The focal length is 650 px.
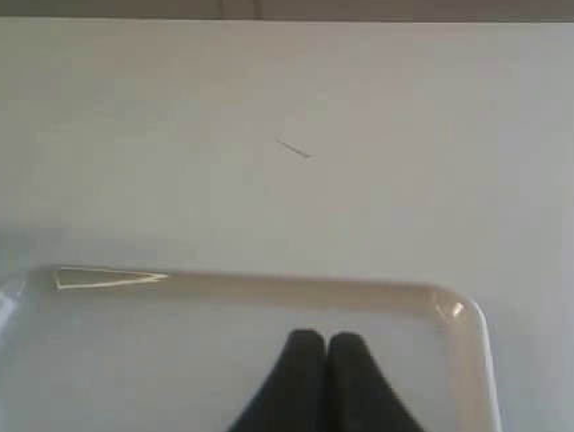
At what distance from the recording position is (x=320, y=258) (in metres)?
0.380

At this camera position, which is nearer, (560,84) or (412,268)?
(412,268)

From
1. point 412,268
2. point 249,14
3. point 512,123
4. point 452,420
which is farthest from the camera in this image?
point 249,14

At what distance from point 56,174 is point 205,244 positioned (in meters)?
0.149

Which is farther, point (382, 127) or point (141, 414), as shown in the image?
point (382, 127)

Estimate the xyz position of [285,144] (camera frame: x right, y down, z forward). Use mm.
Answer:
(-1, -53, 489)

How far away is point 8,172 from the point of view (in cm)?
49.0

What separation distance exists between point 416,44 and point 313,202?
27.1 cm

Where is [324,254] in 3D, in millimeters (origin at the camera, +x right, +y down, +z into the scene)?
(22, 22, 383)

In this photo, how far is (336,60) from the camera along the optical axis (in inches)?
23.82

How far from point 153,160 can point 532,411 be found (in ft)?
1.025

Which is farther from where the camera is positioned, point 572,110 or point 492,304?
point 572,110

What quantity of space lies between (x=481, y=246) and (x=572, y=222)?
0.199ft

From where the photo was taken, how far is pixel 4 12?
790 mm

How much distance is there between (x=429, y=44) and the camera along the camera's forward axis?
617 mm

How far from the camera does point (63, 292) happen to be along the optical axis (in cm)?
37.6

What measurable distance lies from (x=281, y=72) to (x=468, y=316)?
33.3 centimetres

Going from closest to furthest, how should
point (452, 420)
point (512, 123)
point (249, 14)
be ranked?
point (452, 420), point (512, 123), point (249, 14)

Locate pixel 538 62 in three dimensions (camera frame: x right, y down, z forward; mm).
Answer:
(223, -136, 568)

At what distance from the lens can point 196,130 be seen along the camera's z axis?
518mm

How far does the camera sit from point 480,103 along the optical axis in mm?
515

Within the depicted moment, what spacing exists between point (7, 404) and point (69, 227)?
5.38 inches

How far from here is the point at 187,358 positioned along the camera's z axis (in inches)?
12.89
